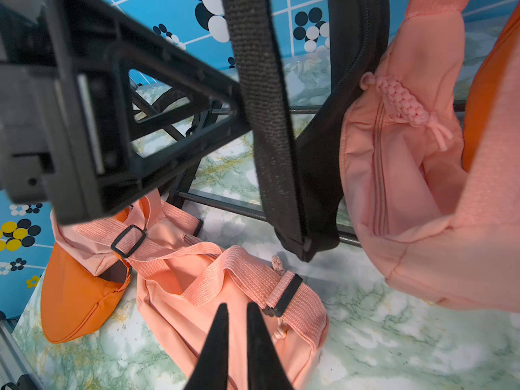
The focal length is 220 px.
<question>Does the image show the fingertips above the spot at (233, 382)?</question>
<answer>yes</answer>
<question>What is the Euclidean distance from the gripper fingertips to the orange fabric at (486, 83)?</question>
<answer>27.5 cm</answer>
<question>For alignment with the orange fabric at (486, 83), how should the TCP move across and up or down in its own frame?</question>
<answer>right: 21.9 cm / up: 8.2 cm</answer>
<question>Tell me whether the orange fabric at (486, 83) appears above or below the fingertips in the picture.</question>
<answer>above</answer>
